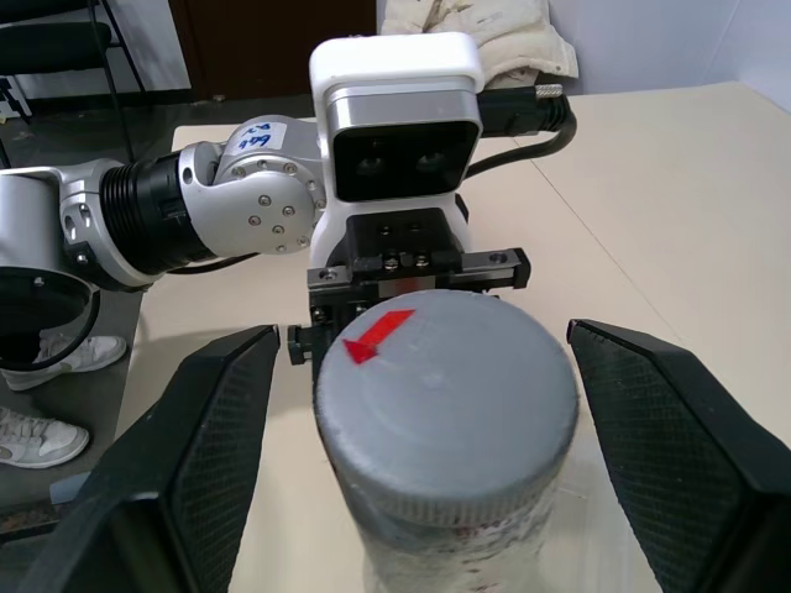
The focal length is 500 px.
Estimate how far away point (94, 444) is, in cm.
100.0
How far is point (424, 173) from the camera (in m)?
0.152
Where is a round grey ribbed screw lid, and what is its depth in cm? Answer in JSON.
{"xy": [449, 426], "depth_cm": 7.4}
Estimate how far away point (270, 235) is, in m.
0.239
